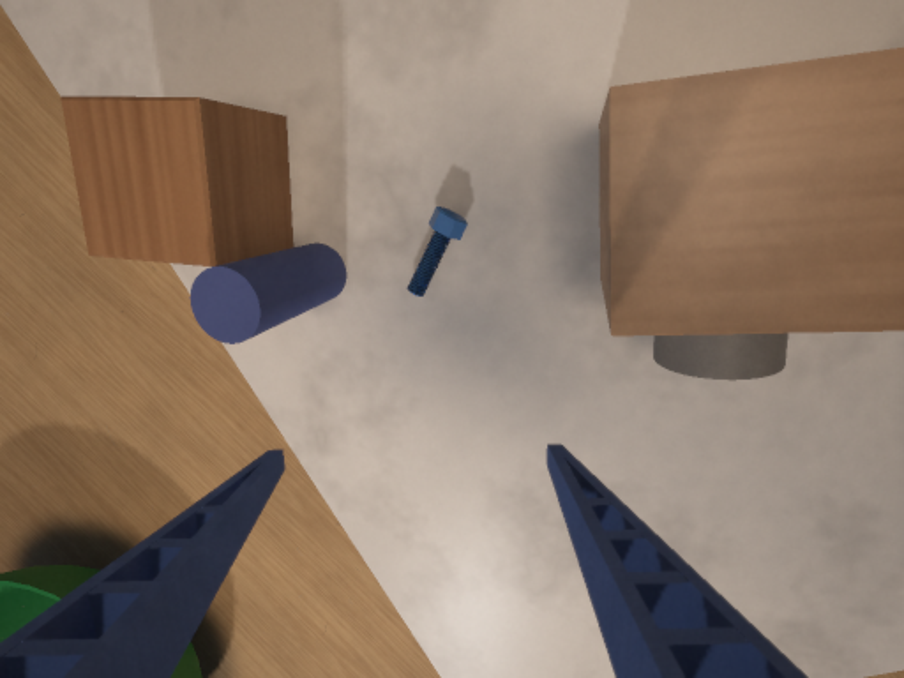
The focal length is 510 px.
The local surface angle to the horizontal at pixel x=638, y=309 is 0 deg.
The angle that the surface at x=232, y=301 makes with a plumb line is 90 deg.
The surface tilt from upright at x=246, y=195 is 0 deg.
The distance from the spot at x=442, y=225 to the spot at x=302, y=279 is 5.6 cm.
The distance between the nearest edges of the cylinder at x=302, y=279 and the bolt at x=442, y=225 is 3.0 cm.
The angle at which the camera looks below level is 68 deg.
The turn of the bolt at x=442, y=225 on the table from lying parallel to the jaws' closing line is 62 deg.
